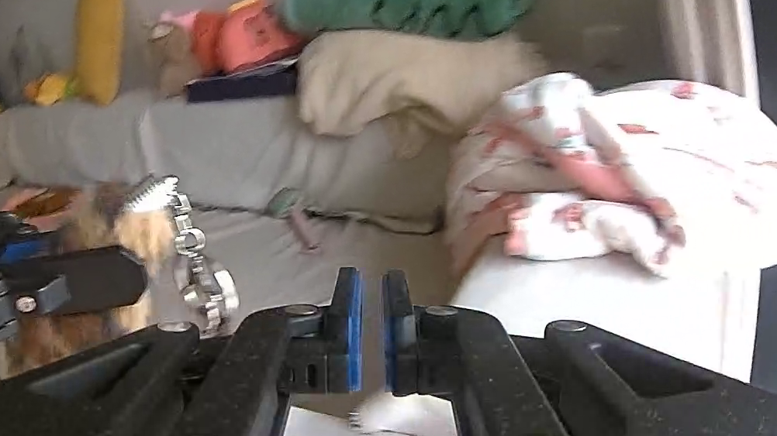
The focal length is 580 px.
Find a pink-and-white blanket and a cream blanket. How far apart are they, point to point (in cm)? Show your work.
Pink-and-white blanket: pixel (615, 166), depth ~ 59.3 cm
Cream blanket: pixel (399, 80), depth ~ 105.9 cm
Gap in the image plane ~ 25.7 cm
Depth gap = 105.9 - 59.3 = 46.6 cm
Distance = sqrt(gap in the image plane**2 + depth gap**2) = sqrt(25.7**2 + 46.6**2) = 53.2 cm
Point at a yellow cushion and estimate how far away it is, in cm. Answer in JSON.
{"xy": [99, 33], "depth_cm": 169.1}
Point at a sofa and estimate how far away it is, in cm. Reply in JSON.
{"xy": [236, 157], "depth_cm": 139.4}
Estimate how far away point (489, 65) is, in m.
1.027
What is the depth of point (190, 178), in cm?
149.2
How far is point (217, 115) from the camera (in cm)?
139.9
